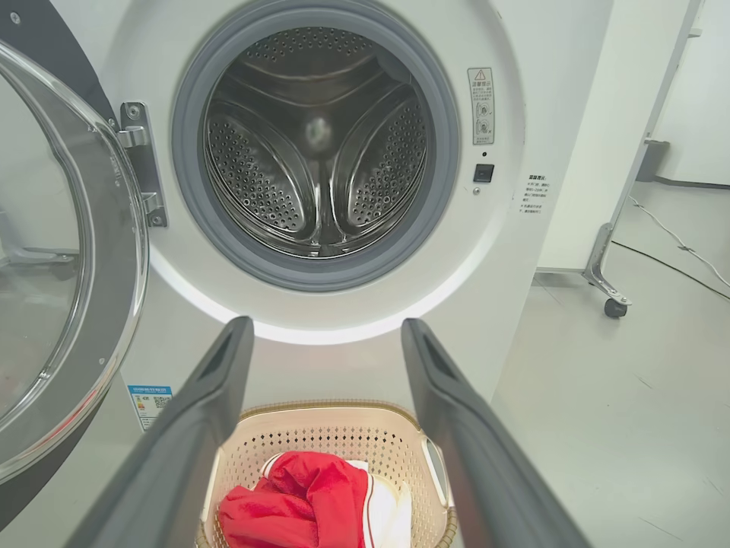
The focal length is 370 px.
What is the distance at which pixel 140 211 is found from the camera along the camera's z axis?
0.293 metres

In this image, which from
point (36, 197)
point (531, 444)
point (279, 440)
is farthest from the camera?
point (531, 444)

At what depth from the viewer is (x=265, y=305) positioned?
1.677 feet

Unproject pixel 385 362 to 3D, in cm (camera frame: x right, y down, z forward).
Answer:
(3.1, 14.1, 58.1)

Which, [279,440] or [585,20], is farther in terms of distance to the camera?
[279,440]

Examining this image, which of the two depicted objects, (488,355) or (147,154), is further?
(488,355)

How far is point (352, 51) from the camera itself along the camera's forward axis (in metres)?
0.462

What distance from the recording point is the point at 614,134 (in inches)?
40.97

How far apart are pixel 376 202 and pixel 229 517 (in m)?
0.429

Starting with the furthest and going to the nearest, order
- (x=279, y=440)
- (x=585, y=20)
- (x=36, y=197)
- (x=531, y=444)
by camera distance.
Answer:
(x=531, y=444)
(x=279, y=440)
(x=585, y=20)
(x=36, y=197)

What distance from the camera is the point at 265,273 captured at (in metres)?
0.496

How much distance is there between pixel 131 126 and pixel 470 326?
19.79 inches

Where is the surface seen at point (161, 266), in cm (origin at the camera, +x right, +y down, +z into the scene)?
(-26.6, -0.9, 46.7)

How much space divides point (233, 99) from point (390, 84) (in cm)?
20.2

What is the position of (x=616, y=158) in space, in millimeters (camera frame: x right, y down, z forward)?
(684, -313, 1071)

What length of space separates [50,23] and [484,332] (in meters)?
0.583

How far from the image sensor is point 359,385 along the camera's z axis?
59.5 cm

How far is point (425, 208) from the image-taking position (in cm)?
47.3

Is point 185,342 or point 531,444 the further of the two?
point 531,444

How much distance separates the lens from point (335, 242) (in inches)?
19.20

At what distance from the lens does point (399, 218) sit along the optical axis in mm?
480

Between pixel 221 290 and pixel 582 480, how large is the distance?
0.791 metres

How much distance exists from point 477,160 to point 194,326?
0.431m
